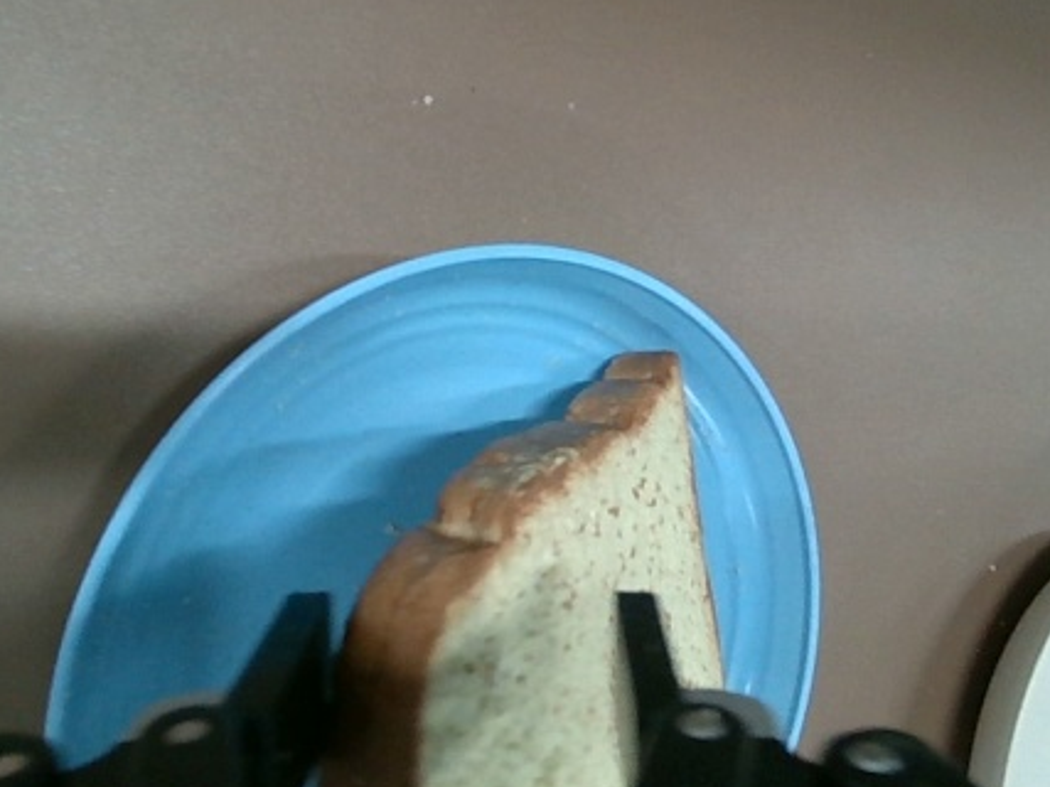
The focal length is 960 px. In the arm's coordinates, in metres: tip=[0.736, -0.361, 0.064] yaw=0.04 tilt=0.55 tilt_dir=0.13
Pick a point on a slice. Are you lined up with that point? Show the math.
Slice: pixel (483, 743)
Where the gripper would land: (471, 641)
Gap right in the picture: about -0.005 m
Gap up in the picture: about -0.011 m
Picture right, in the arm's axes = (cos(yaw), sin(yaw)) = (cos(0.04), sin(0.04)) = (0.999, 0.040)
Picture up, in the arm's axes = (-sin(yaw), cos(yaw)) = (-0.040, 0.999)
Move = gap right * picture right + gap up * picture up = -0.005 * (0.999, 0.040) + (-0.011) * (-0.040, 0.999) = (-0.005, -0.011) m
Goal = tip + move = (0.736, -0.361) + (-0.005, -0.011) = (0.731, -0.372) m
Distance to move = sqrt((-0.005)^2 + (-0.011)^2) = 0.012 m
Lined up (within 0.02 m)? 0.012 < 0.02, so yes
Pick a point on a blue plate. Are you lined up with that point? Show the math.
Blue plate: pixel (318, 448)
Where the gripper would land: (471, 641)
Gap right in the picture: about -0.003 m
Gap up in the picture: about 0.022 m
Picture right, in the arm's axes = (cos(yaw), sin(yaw)) = (cos(0.04), sin(0.04)) = (0.999, 0.040)
Picture up, in the arm's axes = (-sin(yaw), cos(yaw)) = (-0.040, 0.999)
Move = gap right * picture right + gap up * picture up = -0.003 * (0.999, 0.040) + 0.022 * (-0.040, 0.999) = (-0.004, 0.022) m
Goal = tip + move = (0.736, -0.361) + (-0.004, 0.022) = (0.732, -0.339) m
Distance to move = sqrt((-0.004)^2 + 0.022^2) = 0.022 m
Lined up (within 0.02 m)? 0.022 >= 0.02, so no
